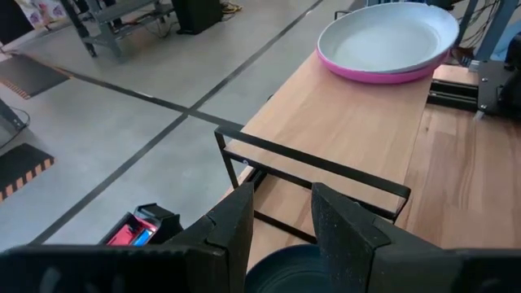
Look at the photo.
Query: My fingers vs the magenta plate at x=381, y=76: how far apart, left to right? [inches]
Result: 6.1 in to the right
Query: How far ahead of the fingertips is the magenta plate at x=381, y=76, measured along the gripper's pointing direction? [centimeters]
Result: 28.3 cm
